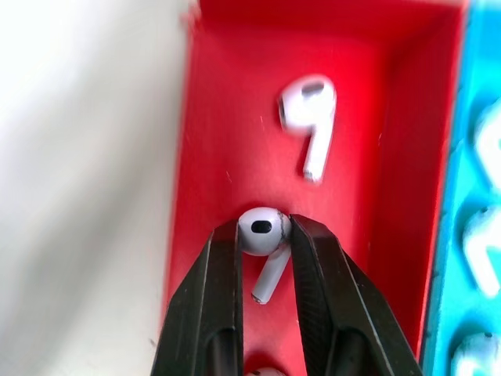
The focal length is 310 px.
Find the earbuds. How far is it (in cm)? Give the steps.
Position in the image: (262, 232)
Opposite edges: (260, 207), (276, 285)
Apparent size = √((276 - 260)² + (285 - 207)²) = 80 px
Real size ≈ 2.6 cm
Distance = focal length × real size / apparent size = 310 × 2.6 / 80 = 10.1 cm
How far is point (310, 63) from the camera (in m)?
0.108
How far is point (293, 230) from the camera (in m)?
0.092
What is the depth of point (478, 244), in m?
0.103
